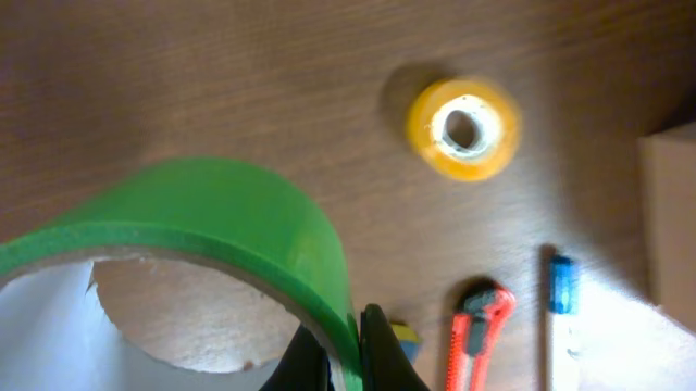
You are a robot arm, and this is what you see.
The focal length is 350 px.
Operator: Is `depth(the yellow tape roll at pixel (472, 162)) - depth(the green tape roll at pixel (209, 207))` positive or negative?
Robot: Positive
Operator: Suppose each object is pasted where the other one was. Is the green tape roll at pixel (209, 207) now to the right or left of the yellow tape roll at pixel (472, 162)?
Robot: Right
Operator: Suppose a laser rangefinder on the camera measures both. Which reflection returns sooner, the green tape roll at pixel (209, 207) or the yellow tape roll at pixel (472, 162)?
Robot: The green tape roll
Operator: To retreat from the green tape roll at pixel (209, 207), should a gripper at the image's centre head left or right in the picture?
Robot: Right
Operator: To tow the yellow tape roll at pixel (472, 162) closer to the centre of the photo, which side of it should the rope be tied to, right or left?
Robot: Left
